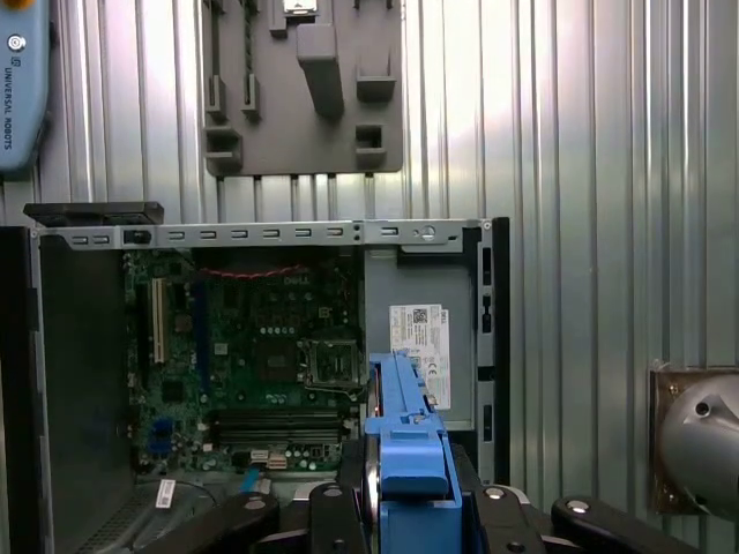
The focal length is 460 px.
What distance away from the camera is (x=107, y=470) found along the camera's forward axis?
0.433m

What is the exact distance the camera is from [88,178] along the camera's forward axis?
1.598 feet

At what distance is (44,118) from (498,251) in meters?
0.468

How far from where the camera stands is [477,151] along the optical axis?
485 millimetres

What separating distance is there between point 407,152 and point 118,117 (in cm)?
31.1

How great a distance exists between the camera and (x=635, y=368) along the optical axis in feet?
1.613

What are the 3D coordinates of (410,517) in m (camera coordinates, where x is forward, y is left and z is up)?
(0.114, -0.010, -0.059)

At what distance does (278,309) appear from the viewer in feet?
1.556

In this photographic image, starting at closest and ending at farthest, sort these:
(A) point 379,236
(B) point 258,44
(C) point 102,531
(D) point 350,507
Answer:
(D) point 350,507, (A) point 379,236, (C) point 102,531, (B) point 258,44

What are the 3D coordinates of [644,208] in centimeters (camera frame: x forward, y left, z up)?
(48.7, -29.6, 8.0)

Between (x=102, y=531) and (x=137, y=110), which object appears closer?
(x=102, y=531)

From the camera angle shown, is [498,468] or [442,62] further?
[442,62]

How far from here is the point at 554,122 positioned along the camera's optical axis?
484 mm

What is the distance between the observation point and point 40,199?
1.599ft

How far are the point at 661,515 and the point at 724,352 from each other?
0.631 ft

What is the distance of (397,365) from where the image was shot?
0.745ft

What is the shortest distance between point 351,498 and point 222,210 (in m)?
0.429

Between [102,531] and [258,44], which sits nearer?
[102,531]

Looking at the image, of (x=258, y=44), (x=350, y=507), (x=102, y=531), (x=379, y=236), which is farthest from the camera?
(x=258, y=44)

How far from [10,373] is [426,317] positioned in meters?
0.298

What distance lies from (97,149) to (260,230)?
295 mm

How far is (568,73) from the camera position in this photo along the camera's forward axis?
48.3 cm

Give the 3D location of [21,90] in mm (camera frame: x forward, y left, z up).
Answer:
(448, 345, 190)
